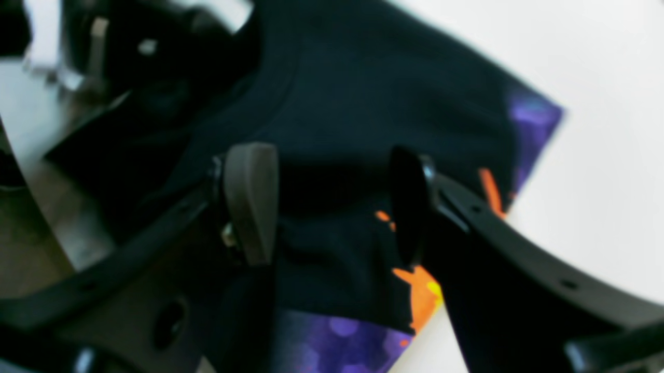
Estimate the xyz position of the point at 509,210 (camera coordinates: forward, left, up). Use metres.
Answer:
(0.200, -0.124, -0.017)

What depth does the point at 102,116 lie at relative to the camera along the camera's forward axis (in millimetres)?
186

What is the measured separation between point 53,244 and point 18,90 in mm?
114

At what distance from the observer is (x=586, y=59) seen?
24.8cm

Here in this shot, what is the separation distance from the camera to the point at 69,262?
0.169 metres

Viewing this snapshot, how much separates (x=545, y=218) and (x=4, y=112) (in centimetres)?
38.3

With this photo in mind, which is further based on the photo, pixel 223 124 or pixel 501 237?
pixel 223 124

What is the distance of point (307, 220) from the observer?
16.8cm

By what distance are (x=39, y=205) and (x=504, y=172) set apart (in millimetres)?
304

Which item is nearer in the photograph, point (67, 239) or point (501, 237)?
point (501, 237)

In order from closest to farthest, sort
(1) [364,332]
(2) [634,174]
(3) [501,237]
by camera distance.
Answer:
1. (3) [501,237]
2. (1) [364,332]
3. (2) [634,174]

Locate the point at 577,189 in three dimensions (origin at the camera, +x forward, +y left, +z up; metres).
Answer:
(0.212, -0.184, -0.002)

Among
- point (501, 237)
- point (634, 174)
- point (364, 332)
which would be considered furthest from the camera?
point (634, 174)

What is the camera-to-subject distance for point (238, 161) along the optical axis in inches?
3.26

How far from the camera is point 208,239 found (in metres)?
0.079

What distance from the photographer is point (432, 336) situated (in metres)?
0.175

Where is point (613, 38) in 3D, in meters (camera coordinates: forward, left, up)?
(0.258, -0.260, 0.137)

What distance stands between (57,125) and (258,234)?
19.7 cm

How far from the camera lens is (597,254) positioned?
200 mm

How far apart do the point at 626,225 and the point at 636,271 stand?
1.30 inches

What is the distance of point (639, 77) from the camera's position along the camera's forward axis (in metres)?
0.248

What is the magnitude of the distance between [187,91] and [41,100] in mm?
101

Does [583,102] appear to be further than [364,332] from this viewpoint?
Yes
